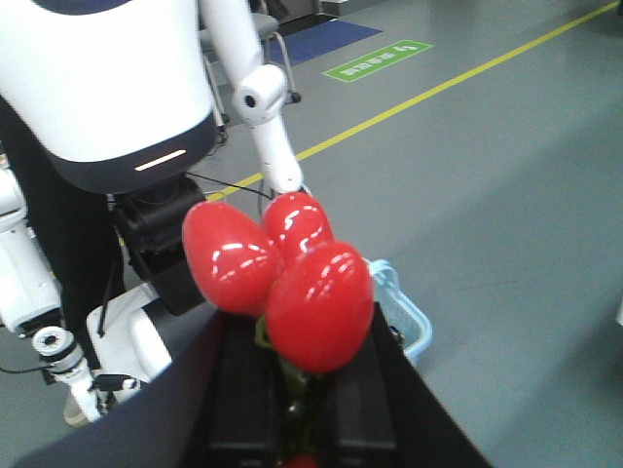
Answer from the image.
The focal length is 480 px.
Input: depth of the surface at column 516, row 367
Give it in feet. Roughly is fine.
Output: 4
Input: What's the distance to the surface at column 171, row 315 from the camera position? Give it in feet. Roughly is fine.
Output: 3
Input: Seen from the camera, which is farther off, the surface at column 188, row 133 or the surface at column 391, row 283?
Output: surface at column 391, row 283
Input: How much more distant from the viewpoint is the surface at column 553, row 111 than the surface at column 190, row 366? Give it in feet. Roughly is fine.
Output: 7
